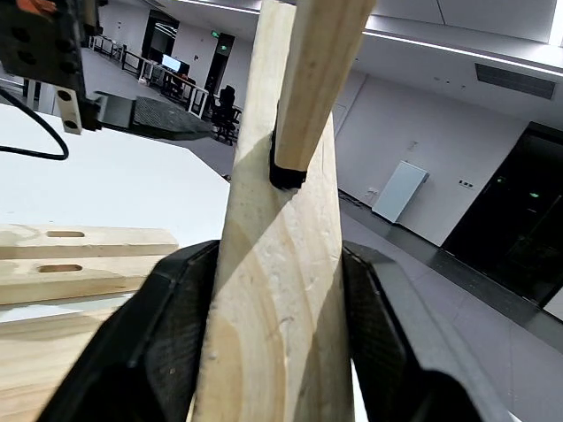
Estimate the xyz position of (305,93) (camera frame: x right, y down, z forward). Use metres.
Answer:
(0.006, -0.028, 0.065)

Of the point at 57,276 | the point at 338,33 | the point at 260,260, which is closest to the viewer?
the point at 338,33

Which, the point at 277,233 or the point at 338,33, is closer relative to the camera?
the point at 338,33

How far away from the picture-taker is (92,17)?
0.470 ft

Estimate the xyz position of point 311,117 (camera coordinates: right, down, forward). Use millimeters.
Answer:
(7, -23, 68)

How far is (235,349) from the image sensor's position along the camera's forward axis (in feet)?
0.221

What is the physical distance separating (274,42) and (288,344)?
0.131 m

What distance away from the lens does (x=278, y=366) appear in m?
0.067

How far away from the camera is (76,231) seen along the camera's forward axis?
27.4 centimetres

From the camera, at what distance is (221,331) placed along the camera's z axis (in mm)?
69

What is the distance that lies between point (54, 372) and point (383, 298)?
0.200 metres

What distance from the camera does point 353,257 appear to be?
7.8 centimetres

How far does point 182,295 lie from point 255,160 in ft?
0.167

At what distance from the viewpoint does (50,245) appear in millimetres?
243

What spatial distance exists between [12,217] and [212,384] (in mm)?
345

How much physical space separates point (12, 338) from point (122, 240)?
135 millimetres

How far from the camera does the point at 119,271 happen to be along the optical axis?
247 millimetres

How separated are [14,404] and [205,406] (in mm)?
151

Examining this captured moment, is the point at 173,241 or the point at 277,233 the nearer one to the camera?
the point at 277,233

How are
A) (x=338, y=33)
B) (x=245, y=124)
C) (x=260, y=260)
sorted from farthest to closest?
(x=245, y=124) > (x=260, y=260) > (x=338, y=33)

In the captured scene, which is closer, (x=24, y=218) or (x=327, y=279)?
(x=327, y=279)

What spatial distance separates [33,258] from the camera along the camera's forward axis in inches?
9.25

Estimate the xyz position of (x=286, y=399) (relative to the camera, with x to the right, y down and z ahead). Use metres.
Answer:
(0.001, 0.047, 0.064)
